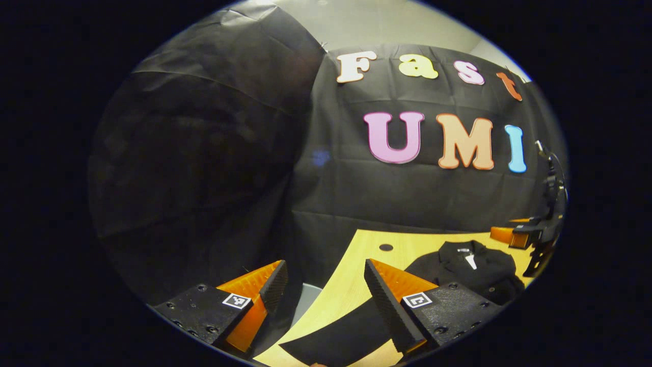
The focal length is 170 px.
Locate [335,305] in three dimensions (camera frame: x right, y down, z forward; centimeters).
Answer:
(2.1, 29.7, 26.1)

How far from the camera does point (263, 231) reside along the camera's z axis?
0.582 meters

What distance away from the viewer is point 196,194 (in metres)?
0.310

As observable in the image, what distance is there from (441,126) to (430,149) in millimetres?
154

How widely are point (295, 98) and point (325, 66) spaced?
0.488 meters

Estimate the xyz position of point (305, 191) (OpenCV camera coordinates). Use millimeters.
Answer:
(-114, 42, 913)

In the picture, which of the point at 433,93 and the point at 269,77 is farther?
the point at 433,93

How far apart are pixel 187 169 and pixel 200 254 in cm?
25.7

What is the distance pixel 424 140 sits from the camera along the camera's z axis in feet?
2.111

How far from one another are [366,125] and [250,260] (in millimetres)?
880

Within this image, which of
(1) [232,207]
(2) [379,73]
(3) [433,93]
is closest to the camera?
(1) [232,207]

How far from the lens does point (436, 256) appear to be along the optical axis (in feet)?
1.255

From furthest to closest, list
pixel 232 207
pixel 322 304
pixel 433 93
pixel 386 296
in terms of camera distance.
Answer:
pixel 433 93
pixel 232 207
pixel 322 304
pixel 386 296

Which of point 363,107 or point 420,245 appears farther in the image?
point 363,107

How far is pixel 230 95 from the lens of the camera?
0.344 metres

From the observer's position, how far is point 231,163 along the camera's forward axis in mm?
427

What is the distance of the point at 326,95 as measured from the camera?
870 millimetres

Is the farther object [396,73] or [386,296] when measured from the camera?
[396,73]

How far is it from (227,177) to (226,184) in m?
0.024

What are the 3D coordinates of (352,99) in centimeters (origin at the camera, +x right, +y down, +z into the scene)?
(15.3, -56.8, 80.6)

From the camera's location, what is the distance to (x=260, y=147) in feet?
1.799

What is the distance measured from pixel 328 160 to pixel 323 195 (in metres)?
0.225

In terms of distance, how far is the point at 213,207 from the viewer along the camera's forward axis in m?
0.370
